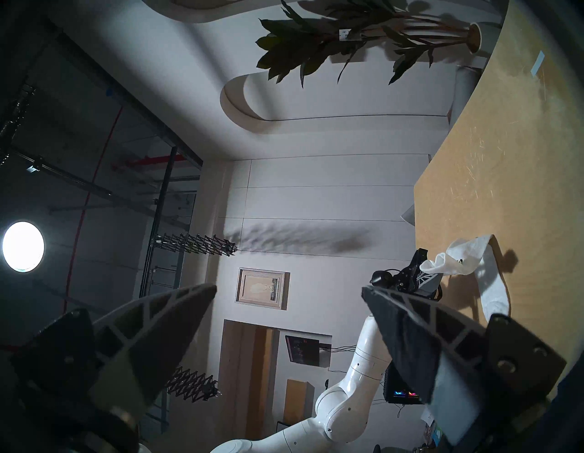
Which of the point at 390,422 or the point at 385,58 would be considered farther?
the point at 390,422

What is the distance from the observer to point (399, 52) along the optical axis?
1.185m

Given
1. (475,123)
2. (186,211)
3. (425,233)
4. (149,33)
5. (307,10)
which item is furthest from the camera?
(186,211)

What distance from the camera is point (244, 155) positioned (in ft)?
9.299

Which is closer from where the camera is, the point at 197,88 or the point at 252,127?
the point at 197,88

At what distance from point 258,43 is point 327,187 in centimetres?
164.5

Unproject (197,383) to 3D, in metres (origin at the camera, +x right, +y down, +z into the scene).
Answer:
(-0.965, 1.670, 2.115)

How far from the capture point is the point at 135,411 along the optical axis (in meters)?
0.054

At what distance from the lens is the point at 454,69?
1.404 m

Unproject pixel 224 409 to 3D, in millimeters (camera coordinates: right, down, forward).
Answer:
(-763, 2198, 2334)

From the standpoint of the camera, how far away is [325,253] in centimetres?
233.7

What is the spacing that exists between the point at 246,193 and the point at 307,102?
1254mm

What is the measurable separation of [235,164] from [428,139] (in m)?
2.285

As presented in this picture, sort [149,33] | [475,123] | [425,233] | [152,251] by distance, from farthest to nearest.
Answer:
[152,251]
[149,33]
[425,233]
[475,123]

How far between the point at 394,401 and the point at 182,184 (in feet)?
14.938

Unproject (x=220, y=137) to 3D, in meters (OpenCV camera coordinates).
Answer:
(-0.787, -1.024, 2.511)

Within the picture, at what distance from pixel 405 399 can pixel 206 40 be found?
10.102 ft

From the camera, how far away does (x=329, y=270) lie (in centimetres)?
228.4

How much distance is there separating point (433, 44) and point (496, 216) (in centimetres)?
133.4

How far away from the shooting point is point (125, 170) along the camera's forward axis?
11.339 feet

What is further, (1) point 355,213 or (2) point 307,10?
(1) point 355,213

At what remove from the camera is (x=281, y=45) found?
1145 mm

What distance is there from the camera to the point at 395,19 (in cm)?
103.8
